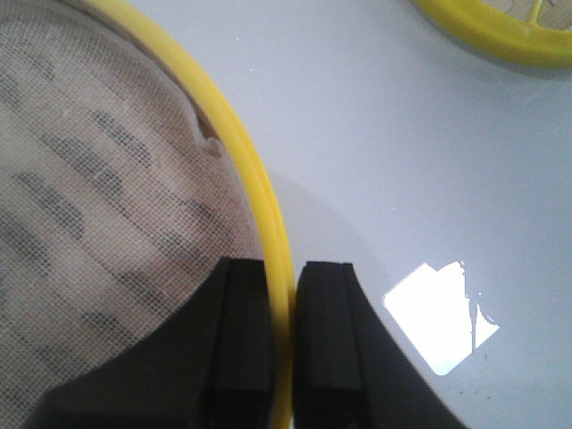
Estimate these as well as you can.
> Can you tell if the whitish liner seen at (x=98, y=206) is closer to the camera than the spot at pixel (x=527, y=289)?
Yep.
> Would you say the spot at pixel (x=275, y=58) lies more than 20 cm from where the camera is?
Yep.
